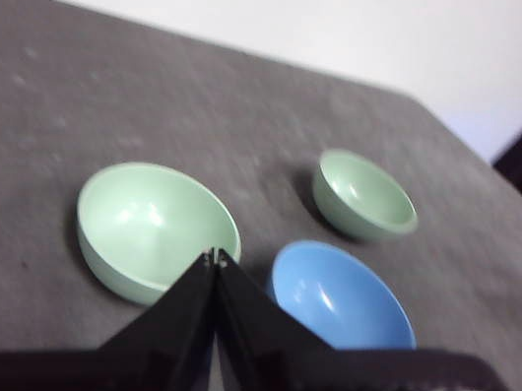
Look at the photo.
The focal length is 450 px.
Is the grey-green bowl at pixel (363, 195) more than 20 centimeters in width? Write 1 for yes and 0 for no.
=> 0
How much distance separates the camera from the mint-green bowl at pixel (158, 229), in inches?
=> around 16.5 inches
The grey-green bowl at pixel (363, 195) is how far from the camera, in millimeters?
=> around 611 millimeters
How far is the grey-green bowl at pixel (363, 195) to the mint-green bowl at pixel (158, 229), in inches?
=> around 12.7 inches
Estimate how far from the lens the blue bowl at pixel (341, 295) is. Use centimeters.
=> around 43.3 centimeters
